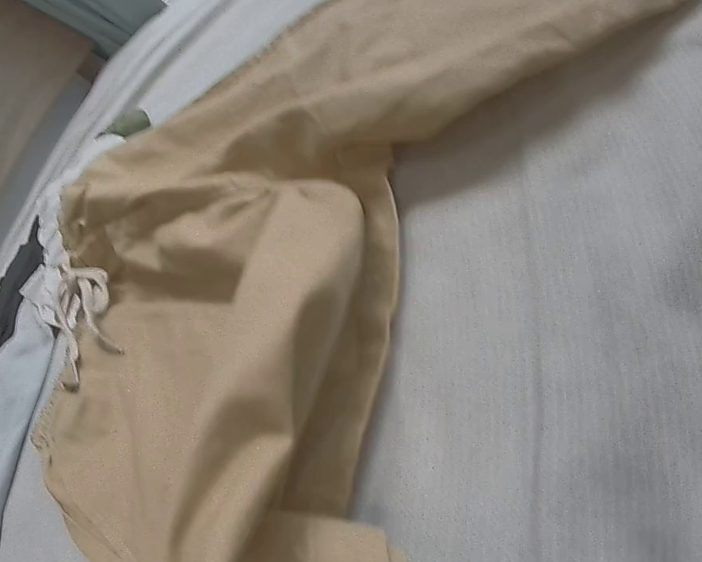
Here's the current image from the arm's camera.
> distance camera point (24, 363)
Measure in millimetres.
364 mm or so.
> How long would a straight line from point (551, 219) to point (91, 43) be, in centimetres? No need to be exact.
I'd say 156 cm.
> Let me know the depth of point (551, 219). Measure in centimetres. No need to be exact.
14 cm, roughly.
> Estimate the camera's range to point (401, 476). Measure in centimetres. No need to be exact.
Point (401, 476) sits about 12 cm away.
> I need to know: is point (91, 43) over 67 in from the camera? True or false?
False.
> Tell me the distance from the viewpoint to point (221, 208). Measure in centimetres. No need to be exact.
Estimated at 22 cm.
